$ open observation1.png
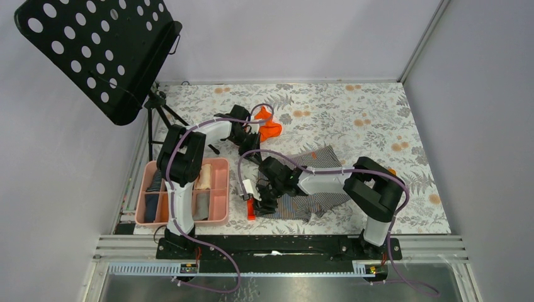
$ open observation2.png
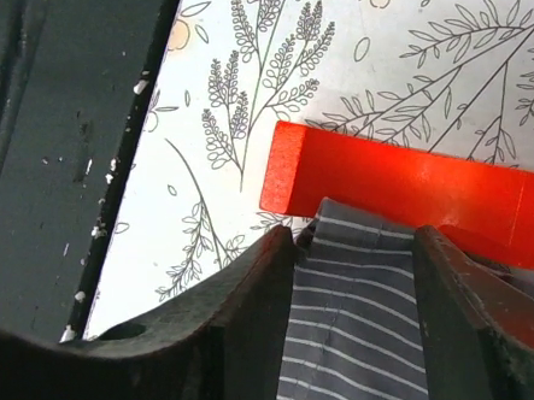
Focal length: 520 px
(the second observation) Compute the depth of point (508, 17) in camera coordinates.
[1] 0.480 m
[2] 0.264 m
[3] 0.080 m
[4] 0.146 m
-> 4
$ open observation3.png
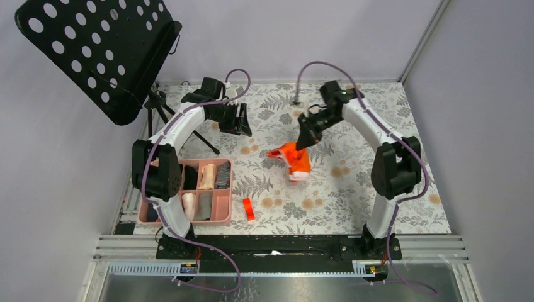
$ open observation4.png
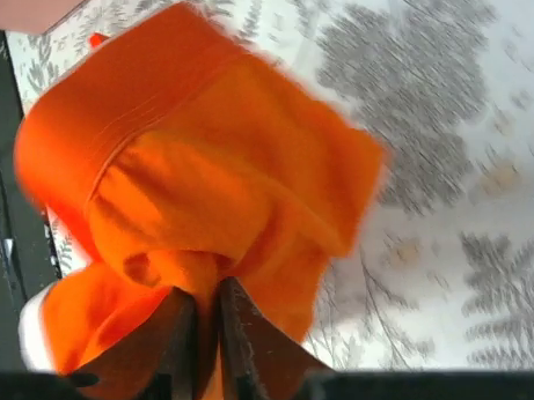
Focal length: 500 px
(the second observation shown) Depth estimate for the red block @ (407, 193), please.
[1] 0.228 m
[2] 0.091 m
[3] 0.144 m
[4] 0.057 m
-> 3
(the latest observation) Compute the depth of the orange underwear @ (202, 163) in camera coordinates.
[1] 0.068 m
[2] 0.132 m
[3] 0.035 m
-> 2
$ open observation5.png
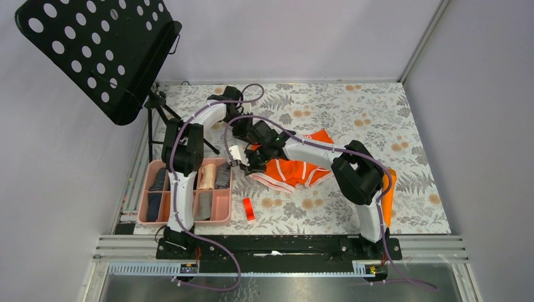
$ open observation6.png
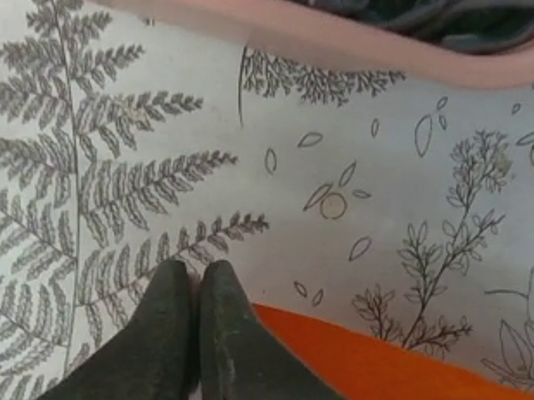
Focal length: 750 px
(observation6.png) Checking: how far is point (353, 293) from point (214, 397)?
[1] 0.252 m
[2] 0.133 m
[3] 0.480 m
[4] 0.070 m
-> 2
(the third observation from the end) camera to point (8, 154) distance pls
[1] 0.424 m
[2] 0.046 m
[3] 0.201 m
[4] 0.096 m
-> 1
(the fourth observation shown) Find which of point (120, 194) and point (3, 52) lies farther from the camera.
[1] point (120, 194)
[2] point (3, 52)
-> 2
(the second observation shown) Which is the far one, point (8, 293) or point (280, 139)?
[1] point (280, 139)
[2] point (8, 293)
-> 2
